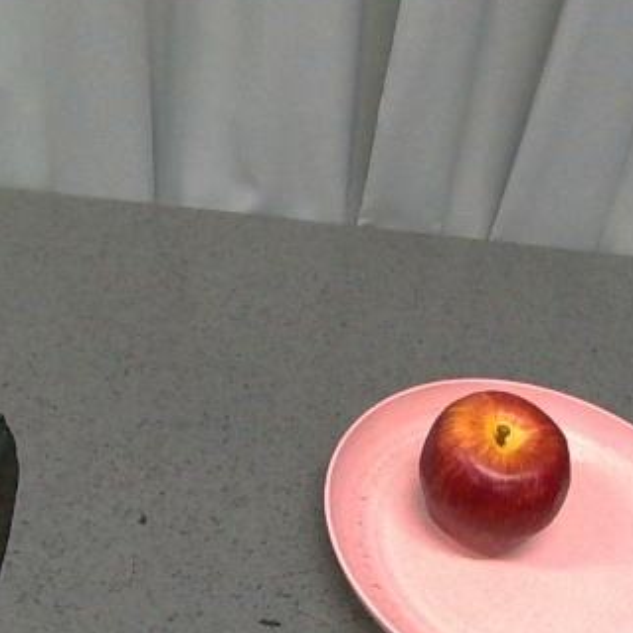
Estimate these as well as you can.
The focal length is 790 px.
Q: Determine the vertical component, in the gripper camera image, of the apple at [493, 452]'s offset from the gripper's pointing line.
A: down by 0.205 meters
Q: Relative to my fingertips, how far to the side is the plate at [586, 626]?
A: right by 0.154 meters
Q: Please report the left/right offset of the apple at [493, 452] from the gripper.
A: right by 0.108 meters
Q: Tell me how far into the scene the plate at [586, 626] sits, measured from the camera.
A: about 0.401 meters
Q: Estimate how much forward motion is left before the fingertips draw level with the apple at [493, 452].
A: about 0.235 meters
